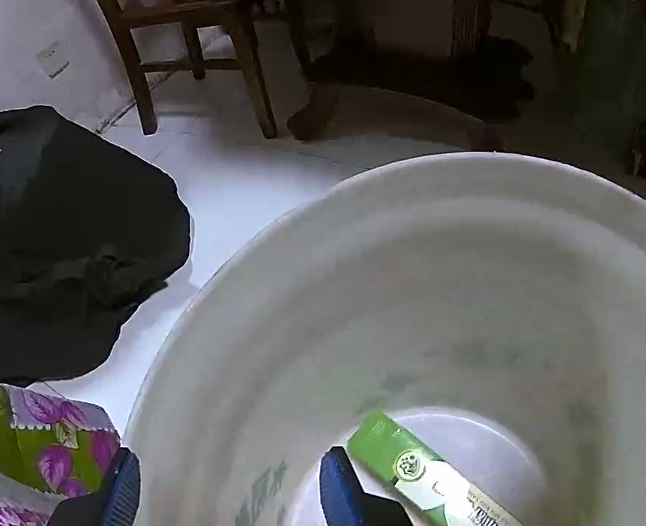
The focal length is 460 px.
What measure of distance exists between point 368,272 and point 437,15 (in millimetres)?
921

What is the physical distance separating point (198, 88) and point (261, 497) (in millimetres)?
1443

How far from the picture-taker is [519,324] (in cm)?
23.6

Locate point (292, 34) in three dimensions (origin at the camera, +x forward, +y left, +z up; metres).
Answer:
(1.288, 0.060, 0.702)

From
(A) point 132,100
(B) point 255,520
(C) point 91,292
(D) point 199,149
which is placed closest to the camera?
(B) point 255,520

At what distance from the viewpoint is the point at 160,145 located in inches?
48.87

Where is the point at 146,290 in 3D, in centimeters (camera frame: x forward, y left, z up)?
(86.9, 35.0, -5.0)

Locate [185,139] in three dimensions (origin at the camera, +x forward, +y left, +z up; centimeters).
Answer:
(123.9, 37.4, 35.9)

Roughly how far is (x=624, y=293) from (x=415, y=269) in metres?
0.10

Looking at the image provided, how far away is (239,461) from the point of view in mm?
192

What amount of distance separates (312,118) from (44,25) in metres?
0.83

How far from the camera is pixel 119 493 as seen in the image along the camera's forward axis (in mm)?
83

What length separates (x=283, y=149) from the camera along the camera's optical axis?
3.758ft

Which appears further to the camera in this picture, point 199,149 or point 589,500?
point 199,149

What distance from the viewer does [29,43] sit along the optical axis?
1.01m

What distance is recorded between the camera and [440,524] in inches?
9.93

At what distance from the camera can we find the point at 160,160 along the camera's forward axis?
1189 mm

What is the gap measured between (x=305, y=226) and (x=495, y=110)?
87.2 centimetres

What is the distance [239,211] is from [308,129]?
300 millimetres

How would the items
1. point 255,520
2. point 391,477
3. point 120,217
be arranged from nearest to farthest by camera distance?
point 255,520, point 391,477, point 120,217

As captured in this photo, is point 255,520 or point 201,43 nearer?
point 255,520

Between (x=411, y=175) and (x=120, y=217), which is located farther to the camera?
(x=120, y=217)

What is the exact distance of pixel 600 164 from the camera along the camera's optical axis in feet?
3.39
